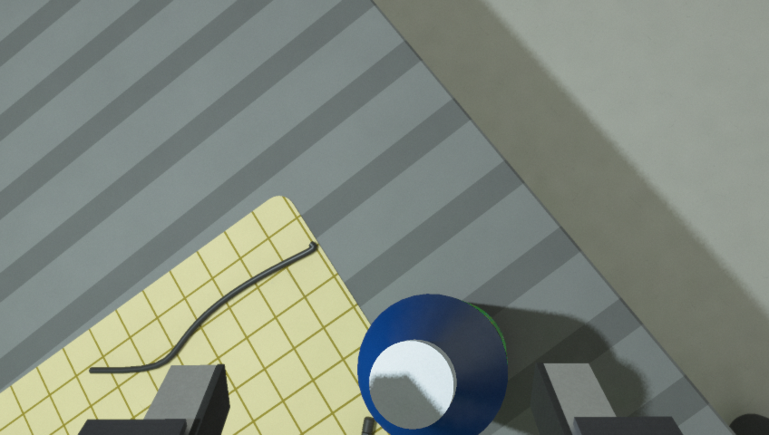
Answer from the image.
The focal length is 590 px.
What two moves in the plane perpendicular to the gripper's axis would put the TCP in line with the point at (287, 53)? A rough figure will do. Shift it 3 inches left and 1 inch up.
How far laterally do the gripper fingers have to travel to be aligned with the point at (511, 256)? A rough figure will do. Something like 3 inches right.
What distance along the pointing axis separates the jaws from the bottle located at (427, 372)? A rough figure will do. It's 2 inches.
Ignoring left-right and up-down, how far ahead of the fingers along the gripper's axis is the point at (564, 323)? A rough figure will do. 8 inches more.
